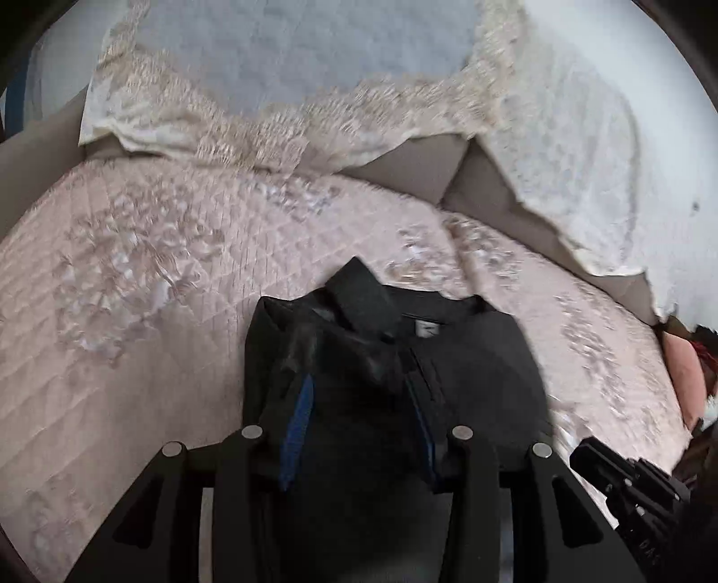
Query: Tell me the distance from the viewpoint to the spot at pixel (128, 337).
Result: 141 mm
Query: Determine whether the spot at pixel (155, 231) is located at a distance greater than 100 mm from the camera.
Result: yes
Query: Let me know the depth of the spot at pixel (280, 489).
Result: 61 mm
Query: Please compare the spot at pixel (222, 333) and the spot at pixel (247, 271) and say which is nearer to the camera.
Result: the spot at pixel (222, 333)
